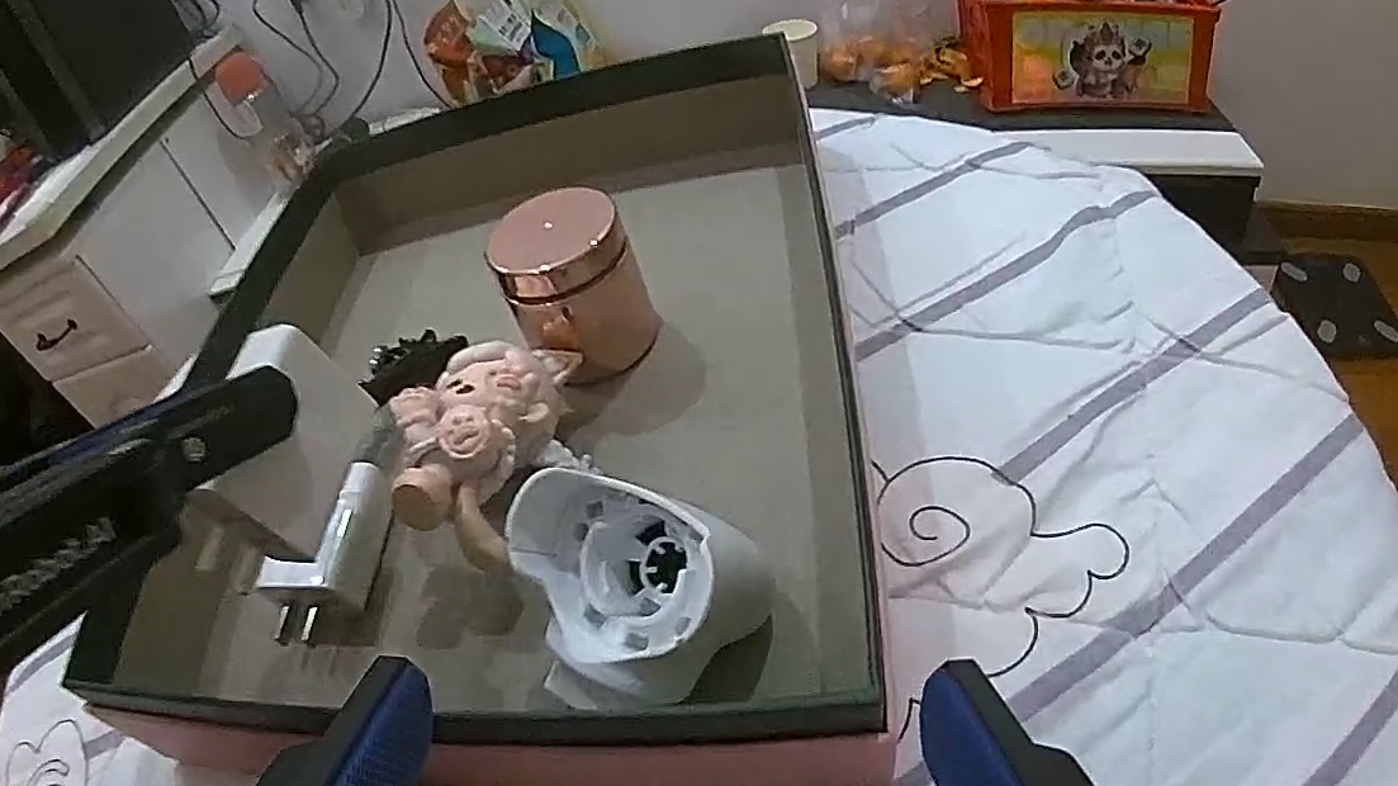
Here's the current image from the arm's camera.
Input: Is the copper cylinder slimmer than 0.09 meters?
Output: yes
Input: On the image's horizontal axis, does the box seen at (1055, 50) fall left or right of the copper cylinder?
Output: right
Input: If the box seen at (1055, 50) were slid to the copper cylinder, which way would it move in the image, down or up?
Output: down
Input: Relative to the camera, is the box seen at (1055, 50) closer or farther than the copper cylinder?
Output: farther
